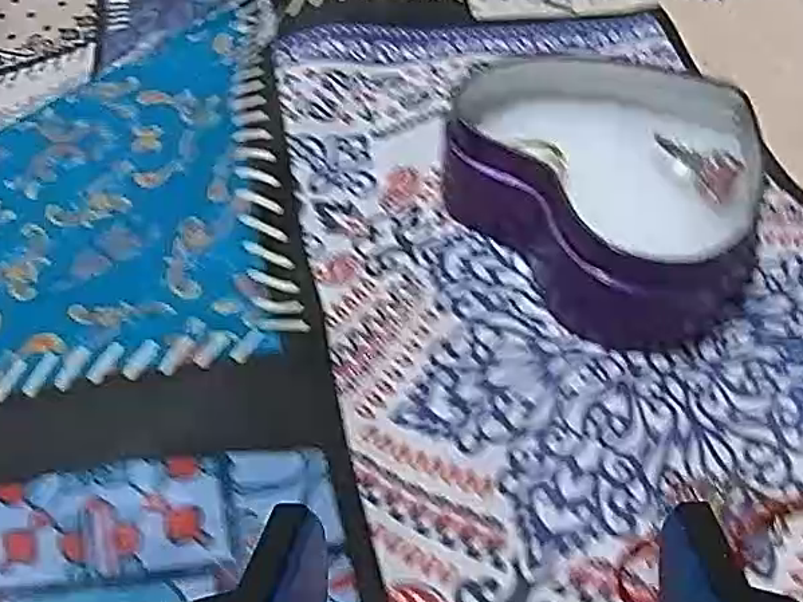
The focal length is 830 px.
Which is closest to the camera between the purple heart-shaped box and the patchwork bedspread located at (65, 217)? Answer in JSON. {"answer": "purple heart-shaped box"}
how wide would u say the purple heart-shaped box is
Report lengths in mm. Answer in JSON. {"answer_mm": 92}
